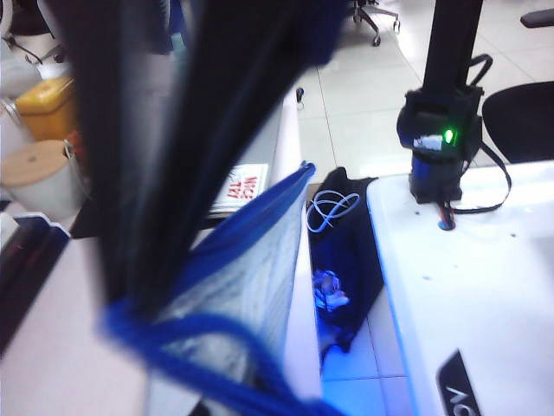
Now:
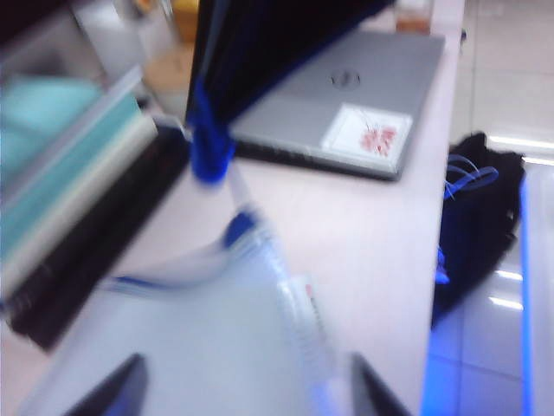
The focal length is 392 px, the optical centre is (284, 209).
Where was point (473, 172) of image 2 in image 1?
[341, 200]
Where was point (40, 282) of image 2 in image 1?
out of view
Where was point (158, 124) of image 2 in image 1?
[18, 217]
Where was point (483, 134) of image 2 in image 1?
[343, 168]
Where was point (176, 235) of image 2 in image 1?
[56, 324]
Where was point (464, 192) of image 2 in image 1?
[338, 219]
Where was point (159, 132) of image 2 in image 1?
[19, 224]
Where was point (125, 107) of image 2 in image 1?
out of view
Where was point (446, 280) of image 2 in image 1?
[346, 301]
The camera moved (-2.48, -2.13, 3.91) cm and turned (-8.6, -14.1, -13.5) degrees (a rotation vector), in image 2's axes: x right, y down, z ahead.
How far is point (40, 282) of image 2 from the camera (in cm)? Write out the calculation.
Match in image 1: out of view, so can't triangulate
Depth ≈ 35.9 cm
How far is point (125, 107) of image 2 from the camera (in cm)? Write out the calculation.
Match in image 1: out of view, so can't triangulate
Depth ≈ 45.8 cm
